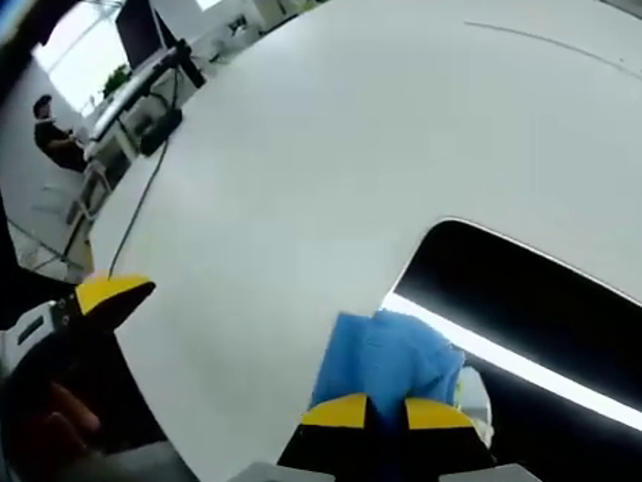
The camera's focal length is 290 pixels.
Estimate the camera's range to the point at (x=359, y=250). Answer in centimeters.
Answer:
17.2 centimeters
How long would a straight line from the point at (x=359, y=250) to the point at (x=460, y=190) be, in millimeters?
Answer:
76 millimeters
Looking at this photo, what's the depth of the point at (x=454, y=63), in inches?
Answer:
9.5 inches
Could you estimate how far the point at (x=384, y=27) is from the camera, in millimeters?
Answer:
349 millimeters
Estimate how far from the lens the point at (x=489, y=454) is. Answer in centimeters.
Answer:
5.2 centimeters
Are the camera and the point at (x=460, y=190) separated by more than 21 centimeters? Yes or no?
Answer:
no
